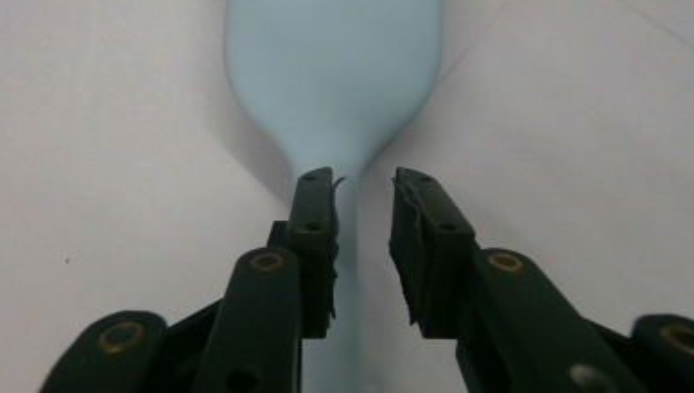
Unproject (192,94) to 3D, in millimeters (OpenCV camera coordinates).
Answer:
(-63, -42, 157)

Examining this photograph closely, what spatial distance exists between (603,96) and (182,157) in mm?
169

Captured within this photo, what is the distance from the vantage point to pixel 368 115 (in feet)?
0.364

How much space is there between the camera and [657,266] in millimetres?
148

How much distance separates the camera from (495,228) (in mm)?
150

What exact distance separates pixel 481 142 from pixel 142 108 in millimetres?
137

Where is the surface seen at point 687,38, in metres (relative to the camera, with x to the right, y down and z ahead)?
(0.136, -0.063, 0.159)

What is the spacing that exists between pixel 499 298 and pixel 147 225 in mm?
134

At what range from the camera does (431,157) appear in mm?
153

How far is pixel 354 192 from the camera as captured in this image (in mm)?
114

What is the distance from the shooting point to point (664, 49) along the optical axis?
15.9cm

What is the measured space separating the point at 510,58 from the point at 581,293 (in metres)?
0.095

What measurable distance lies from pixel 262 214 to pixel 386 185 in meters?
0.049

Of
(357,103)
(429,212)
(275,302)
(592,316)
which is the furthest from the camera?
(592,316)

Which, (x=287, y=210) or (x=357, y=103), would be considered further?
(x=287, y=210)

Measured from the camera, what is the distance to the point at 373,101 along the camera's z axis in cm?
11.0

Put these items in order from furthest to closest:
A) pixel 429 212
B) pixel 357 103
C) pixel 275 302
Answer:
pixel 357 103 → pixel 429 212 → pixel 275 302

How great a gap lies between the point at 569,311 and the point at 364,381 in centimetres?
10.0

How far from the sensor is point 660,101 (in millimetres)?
156

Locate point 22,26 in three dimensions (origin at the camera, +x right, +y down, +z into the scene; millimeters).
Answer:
(-140, -73, 161)

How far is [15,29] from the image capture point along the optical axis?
0.527 ft

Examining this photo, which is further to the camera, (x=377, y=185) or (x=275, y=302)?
(x=377, y=185)

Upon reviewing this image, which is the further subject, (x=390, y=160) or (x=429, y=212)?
(x=390, y=160)
